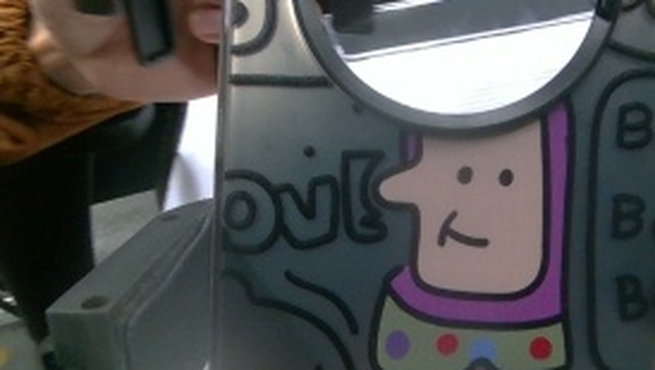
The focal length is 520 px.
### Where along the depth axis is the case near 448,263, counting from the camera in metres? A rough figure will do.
0.07 meters

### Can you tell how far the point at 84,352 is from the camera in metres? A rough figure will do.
0.06 meters

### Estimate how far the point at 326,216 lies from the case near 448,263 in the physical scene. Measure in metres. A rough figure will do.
0.02 meters

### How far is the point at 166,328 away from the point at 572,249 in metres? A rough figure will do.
0.06 meters

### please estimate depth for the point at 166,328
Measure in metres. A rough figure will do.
0.07 meters

